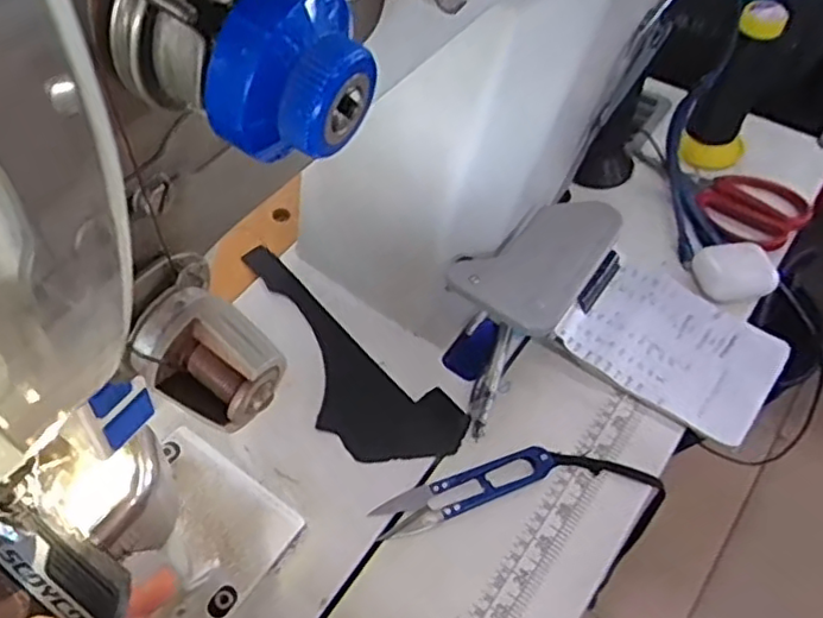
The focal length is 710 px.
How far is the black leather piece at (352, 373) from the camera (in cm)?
48.7
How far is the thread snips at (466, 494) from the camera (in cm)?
45.0
